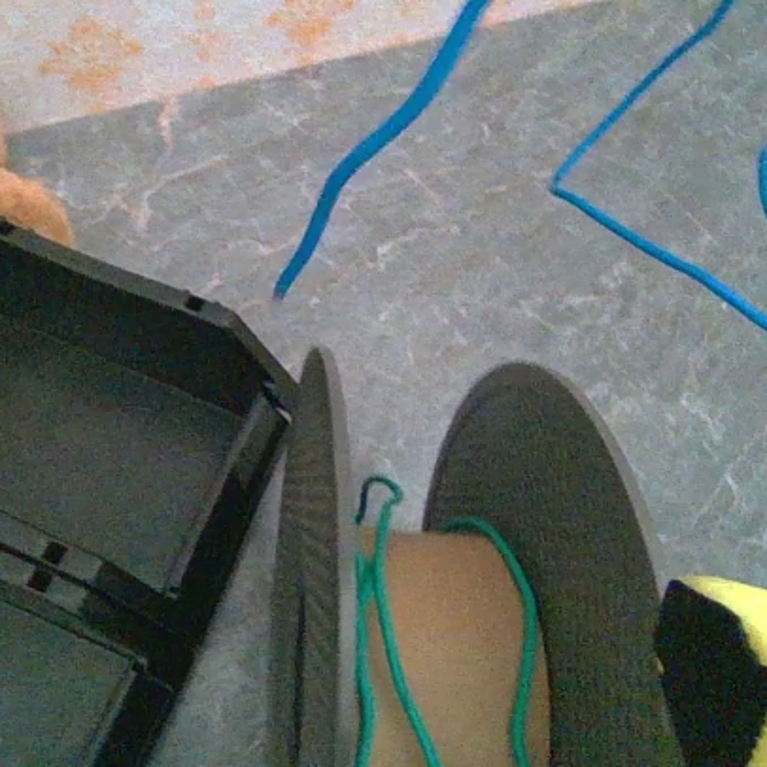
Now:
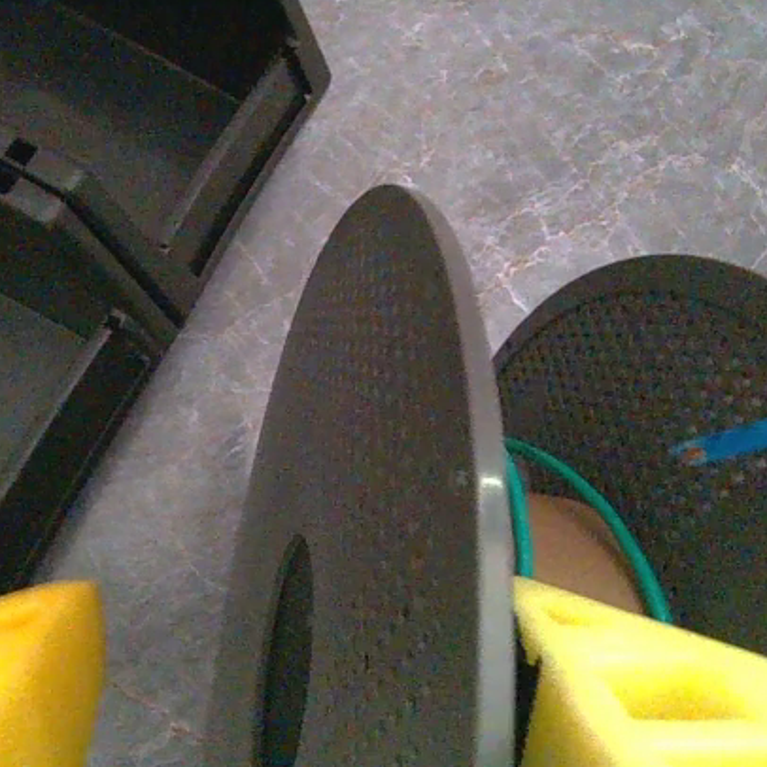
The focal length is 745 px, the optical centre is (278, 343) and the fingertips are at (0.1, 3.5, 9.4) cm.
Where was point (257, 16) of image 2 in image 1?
[238, 366]
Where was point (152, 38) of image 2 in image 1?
[156, 371]
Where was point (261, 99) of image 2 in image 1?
[251, 429]
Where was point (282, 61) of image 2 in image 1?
[263, 400]
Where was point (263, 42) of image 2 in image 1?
[246, 381]
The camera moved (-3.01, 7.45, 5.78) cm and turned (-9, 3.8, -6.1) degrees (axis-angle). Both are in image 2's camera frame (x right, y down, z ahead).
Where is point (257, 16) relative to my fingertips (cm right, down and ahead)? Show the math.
In image 1: (238, 366)
Lens distortion: small
Corrected for the turn = (238, 366) rotated by (9, -3.8, 6.1) degrees = (192, 241)
Disparity in y = 241 - 16 = 225 px
Pixels from centre = 241 - 343 = -102 px
Depth = (focal length * move down - pixels from centre * move ahead) / disparity = (745 * 7.45 - (-102) * 5.78) / 225 = (5550.25 - (-589.56)) / 225 = 6139.81 / 225 = 27.3 cm
Right of the camera = (x - centre x) * depth / focal length = (257 - 278) * 27.3 / 745 = -0.8 cm
Down from the camera = (y - centre y) * depth / focal length = (16 - 343) * 27.3 / 745 = -12.0 cm
Offset = (right, down, depth) - fingertips = (-0.8, -12.0, 27.3) - (0.1, 3.5, 9.4) = (-0.9, -15.5, 17.9) cm
If I closed now, would that point be between the fingertips? no
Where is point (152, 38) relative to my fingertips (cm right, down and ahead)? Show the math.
In image 1: (156, 371)
Lens distortion: small
Corrected for the turn = (156, 371) rotated by (9, -3.8, 6.1) degrees = (107, 237)
Disparity in y = 237 - 38 = 199 px
Pixels from centre = 237 - 343 = -106 px
Depth = (focal length * move down - pixels from centre * move ahead) / disparity = (745 * 7.45 - (-106) * 5.78) / 199 = (5550.25 - (-612.68)) / 199 = 6162.93 / 199 = 31.0 cm
Right of the camera = (x - centre x) * depth / focal length = (152 - 278) * 31.0 / 745 = -5.2 cm
Down from the camera = (y - centre y) * depth / focal length = (38 - 343) * 31.0 / 745 = -12.7 cm
Offset = (right, down, depth) - fingertips = (-5.2, -12.7, 31.0) - (0.1, 3.5, 9.4) = (-5.3, -16.2, 21.6) cm
If I closed now, would that point be between the fingertips? no
